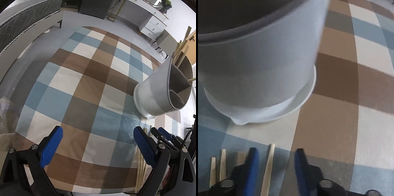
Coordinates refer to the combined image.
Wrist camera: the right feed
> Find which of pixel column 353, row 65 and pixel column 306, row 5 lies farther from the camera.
pixel column 353, row 65
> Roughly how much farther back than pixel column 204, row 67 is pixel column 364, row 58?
roughly 13.4 cm
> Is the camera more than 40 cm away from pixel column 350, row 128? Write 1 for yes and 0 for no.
0
